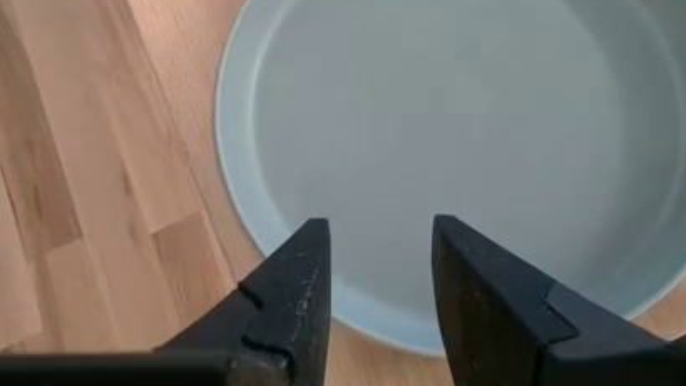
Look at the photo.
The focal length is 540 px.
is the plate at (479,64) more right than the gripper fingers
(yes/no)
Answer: Yes.
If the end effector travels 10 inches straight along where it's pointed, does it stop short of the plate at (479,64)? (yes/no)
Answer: No.
